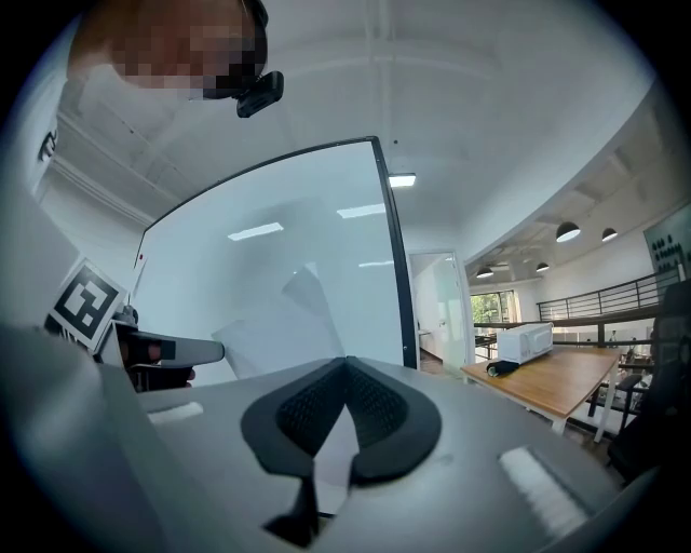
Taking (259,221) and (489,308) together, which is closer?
(259,221)

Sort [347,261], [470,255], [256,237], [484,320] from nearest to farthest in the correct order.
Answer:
1. [347,261]
2. [256,237]
3. [470,255]
4. [484,320]

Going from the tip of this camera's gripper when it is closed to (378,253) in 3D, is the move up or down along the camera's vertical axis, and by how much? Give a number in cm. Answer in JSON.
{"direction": "up", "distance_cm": 8.9}

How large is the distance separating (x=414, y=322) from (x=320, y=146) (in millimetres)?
467

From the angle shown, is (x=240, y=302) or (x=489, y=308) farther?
(x=489, y=308)

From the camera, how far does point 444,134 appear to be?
68.87 inches

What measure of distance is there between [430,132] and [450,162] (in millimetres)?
720

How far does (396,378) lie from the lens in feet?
0.23

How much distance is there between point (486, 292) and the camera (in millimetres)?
2976

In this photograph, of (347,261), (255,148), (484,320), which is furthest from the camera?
(484,320)

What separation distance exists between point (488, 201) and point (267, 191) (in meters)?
3.17

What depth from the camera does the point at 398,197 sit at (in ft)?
9.46

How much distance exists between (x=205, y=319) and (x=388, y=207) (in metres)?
0.46

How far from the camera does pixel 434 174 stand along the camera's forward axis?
8.020 ft

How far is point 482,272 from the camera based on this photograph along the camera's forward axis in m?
2.90

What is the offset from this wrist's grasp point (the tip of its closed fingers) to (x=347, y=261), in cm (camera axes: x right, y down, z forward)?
(0.8, -7.5, 17.2)

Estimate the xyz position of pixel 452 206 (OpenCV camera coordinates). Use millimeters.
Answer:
(2101, -1338, 2755)

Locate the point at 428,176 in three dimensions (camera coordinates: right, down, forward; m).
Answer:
(1.468, -1.764, 2.501)

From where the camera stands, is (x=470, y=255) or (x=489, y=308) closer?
(x=470, y=255)

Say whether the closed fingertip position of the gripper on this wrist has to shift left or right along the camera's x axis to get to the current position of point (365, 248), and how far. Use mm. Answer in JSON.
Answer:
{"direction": "right", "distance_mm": 40}

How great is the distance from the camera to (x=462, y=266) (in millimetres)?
2591

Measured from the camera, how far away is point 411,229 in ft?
9.54

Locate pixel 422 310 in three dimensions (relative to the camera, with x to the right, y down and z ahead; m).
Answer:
(1.604, 0.758, 3.211)

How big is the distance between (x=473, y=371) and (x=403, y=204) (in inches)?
114.49

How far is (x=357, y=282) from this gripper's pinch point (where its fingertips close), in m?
0.17

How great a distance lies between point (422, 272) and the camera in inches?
128.70

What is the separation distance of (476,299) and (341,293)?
405.0cm
